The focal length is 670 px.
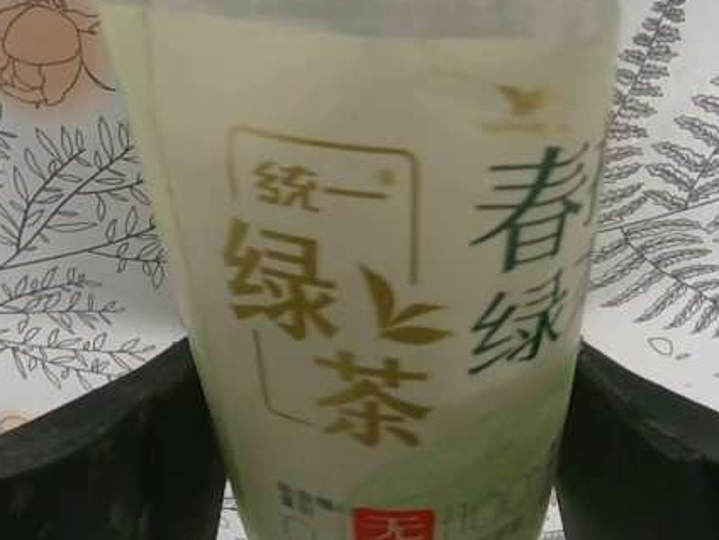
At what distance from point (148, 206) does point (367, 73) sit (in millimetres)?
79

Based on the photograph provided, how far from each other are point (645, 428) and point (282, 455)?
0.161ft

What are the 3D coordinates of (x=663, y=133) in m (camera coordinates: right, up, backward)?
(0.056, 0.025, -0.119)

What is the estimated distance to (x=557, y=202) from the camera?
75mm

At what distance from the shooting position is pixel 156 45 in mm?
70

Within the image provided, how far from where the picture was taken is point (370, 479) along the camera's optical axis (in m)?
0.094

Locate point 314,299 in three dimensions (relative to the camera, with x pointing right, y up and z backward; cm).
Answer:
(-0.5, -0.3, -7.9)

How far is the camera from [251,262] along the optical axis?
0.257 ft

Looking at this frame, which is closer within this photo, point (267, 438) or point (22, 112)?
point (267, 438)

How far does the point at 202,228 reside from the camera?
0.258 ft

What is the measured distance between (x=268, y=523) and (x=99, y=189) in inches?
2.74

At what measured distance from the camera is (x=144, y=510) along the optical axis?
9.3cm

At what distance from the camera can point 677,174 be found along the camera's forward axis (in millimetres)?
125

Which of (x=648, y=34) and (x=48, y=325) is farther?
(x=48, y=325)

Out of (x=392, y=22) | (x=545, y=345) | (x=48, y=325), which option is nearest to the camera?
(x=392, y=22)

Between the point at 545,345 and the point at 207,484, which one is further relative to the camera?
the point at 207,484

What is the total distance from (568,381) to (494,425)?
0.017 metres

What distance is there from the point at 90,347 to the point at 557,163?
124 millimetres

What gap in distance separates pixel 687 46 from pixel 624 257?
46 millimetres

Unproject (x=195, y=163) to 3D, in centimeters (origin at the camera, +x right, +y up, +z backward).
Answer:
(-1.8, 1.2, -7.4)

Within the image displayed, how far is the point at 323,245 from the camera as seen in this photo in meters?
0.075

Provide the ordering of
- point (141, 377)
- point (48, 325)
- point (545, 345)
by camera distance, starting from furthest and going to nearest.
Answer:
point (48, 325) → point (141, 377) → point (545, 345)

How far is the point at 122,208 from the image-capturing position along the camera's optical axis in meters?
0.131
